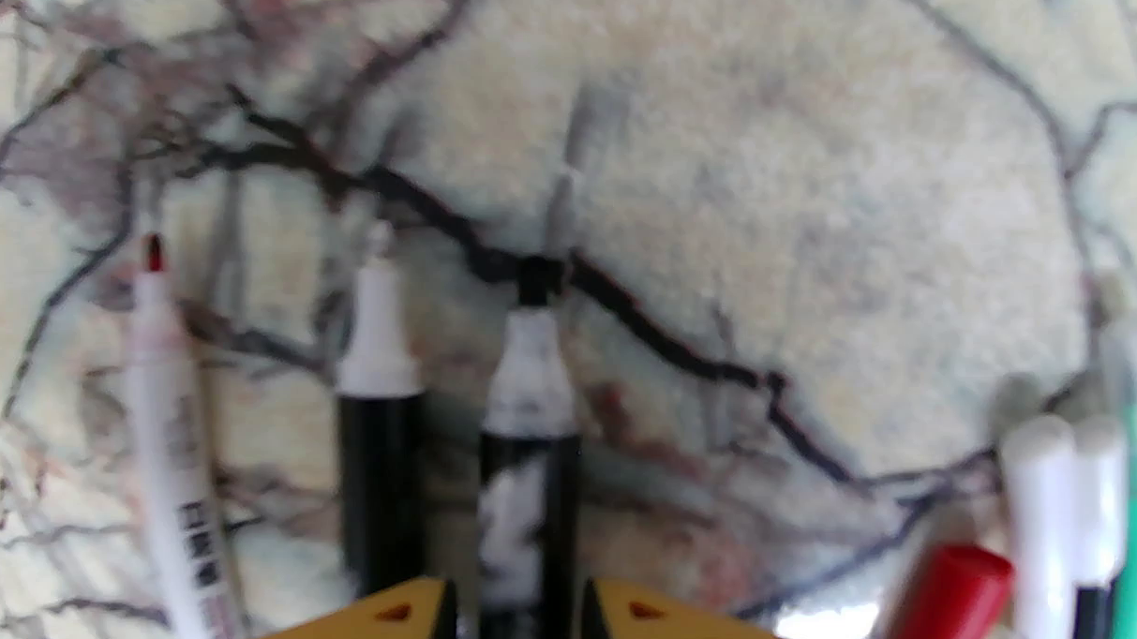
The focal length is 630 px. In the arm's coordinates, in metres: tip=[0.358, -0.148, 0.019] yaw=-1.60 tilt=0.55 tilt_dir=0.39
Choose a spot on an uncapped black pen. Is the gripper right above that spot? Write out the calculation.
Uncapped black pen: pixel (529, 432)
Spot straight below the gripper: (490, 581)
Error right in the picture: about 0.006 m
Error up in the picture: about 0.026 m
Picture right, in the arm's axes = (cos(yaw), sin(yaw)) = (cos(-1.60), sin(-1.60)) = (-0.029, -1.000)
Picture up, in the arm's axes = (-sin(yaw), cos(yaw)) = (1.000, -0.029)
Move = error right * picture right + error up * picture up = 0.006 * (-0.029, -1.000) + 0.026 * (1.000, -0.029) = (0.026, -0.007) m
Goal = tip + move = (0.358, -0.148) + (0.026, -0.007) = (0.384, -0.155) m
Length of the move = sqrt(0.026^2 + (-0.007)^2) = 0.027 m
Lined up (within 0.02 m)? 0.027 >= 0.02, so no
